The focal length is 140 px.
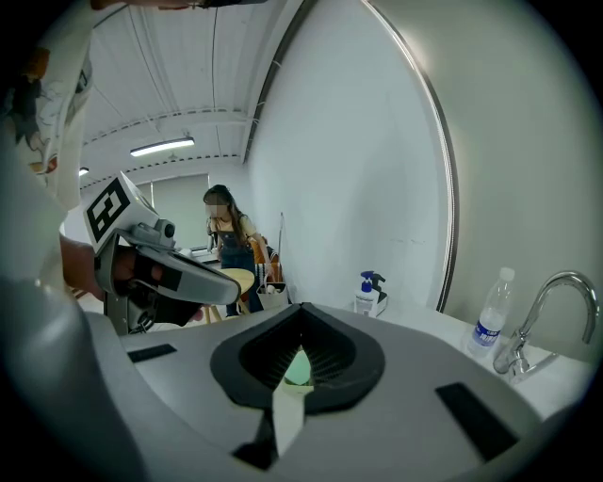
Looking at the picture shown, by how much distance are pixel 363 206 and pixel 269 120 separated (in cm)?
164.6

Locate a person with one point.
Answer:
[232,235]

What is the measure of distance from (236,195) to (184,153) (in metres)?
1.693

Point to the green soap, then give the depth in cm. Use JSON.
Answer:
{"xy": [298, 368], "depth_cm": 25.7}

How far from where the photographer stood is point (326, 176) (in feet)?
2.222

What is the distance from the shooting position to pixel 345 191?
1.903ft

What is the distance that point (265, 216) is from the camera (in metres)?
2.075

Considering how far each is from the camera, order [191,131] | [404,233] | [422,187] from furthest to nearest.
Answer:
[191,131]
[404,233]
[422,187]

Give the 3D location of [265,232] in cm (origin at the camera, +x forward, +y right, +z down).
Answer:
(225.2, -60.0, -7.7)

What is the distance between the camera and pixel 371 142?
41.3cm

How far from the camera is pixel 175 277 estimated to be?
8.8 centimetres

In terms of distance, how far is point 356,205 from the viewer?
534 millimetres

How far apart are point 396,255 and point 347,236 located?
237mm

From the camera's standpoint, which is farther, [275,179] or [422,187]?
[275,179]

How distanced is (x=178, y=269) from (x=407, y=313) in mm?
543

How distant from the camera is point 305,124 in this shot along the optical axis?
756 millimetres

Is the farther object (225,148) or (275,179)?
(225,148)

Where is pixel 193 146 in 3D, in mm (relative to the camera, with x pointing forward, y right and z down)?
(2387, -2397, -2012)

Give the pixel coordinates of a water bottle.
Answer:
[489,316]

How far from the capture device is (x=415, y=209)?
32.9 centimetres
